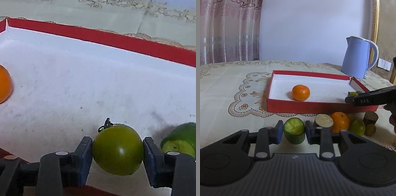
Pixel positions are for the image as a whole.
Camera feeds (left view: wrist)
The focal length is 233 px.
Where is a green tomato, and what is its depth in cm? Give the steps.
Location: (118, 147)
Endpoints: (108, 173), (128, 125)
Span in pixels = sqrt((128 - 108)^2 + (173 - 125)^2) = 52 px
Physical span ≈ 3.0 cm
Distance = focal length * physical span / span in pixels = 233 * 3.0 / 52 = 13.4 cm
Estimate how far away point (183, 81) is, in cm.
27.1
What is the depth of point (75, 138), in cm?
19.6
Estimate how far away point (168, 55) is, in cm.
27.5
